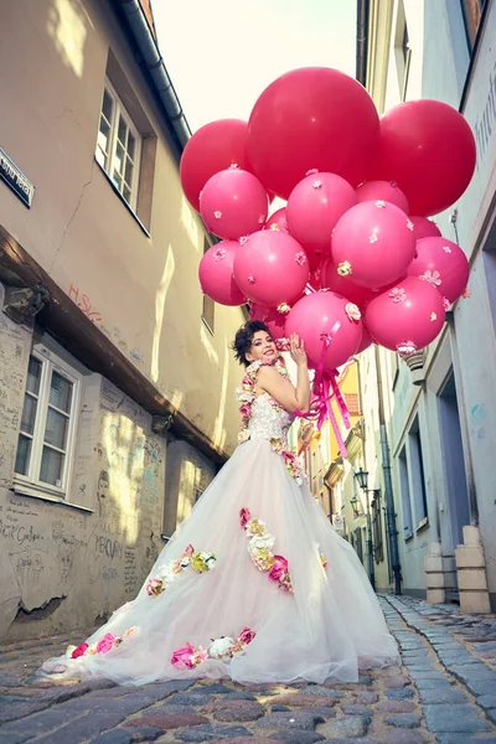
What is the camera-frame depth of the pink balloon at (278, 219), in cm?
386.4
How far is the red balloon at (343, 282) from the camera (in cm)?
361.9
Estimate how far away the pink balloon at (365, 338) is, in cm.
381.8
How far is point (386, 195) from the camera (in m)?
3.68
